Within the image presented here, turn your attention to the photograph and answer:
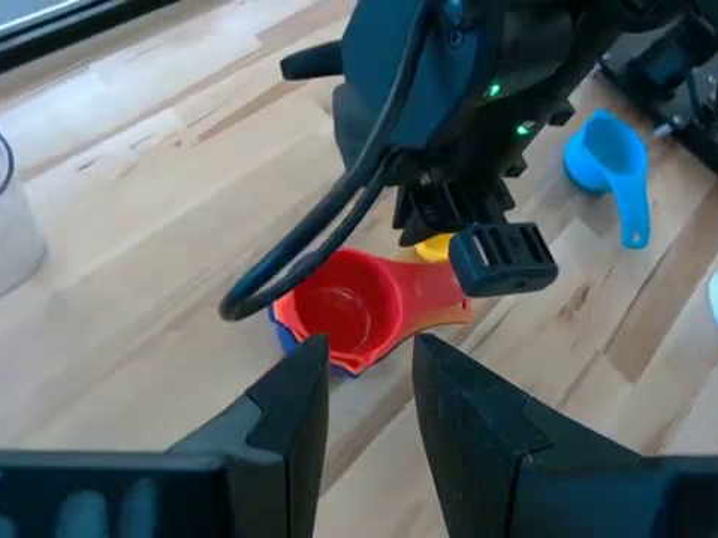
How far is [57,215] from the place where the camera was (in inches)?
13.46

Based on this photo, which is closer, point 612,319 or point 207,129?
point 207,129

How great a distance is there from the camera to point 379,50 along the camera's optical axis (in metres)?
0.185

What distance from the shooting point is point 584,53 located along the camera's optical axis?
0.694 ft

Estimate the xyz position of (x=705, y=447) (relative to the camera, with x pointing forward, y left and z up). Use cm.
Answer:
(42.7, -29.7, -15.4)

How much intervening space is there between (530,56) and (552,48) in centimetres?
1.3

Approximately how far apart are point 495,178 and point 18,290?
318 millimetres

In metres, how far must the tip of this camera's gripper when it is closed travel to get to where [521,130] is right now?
0.183

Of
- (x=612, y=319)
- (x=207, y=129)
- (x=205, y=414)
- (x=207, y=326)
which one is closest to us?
(x=205, y=414)

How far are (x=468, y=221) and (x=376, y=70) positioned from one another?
0.113 metres

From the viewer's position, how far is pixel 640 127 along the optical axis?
57.5 centimetres

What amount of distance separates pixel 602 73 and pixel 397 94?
52.4cm

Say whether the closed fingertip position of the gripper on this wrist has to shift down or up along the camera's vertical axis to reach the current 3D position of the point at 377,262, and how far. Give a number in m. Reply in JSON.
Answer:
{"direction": "up", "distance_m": 0.024}

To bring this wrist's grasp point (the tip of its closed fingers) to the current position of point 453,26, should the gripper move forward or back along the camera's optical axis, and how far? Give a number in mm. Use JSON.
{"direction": "forward", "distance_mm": 50}

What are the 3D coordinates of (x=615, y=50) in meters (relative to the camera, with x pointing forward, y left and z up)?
(0.577, -0.298, 0.255)

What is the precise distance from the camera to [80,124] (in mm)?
374

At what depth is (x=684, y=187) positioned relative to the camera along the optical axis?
21.86 inches

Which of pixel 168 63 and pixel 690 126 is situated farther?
pixel 690 126

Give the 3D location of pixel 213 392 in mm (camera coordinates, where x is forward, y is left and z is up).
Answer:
(327, 101, -85)

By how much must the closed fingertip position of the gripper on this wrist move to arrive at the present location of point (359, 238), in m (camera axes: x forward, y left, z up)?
(0.297, 0.004, 0.045)

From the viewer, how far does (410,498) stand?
33.8 cm

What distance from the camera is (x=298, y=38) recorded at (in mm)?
476

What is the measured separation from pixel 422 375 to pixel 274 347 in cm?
26.5

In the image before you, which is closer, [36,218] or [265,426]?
[265,426]

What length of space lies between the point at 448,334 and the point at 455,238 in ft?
0.508

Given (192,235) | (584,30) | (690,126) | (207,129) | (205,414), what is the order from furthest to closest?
(690,126) > (207,129) > (192,235) > (205,414) > (584,30)

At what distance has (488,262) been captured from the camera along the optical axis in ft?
0.822
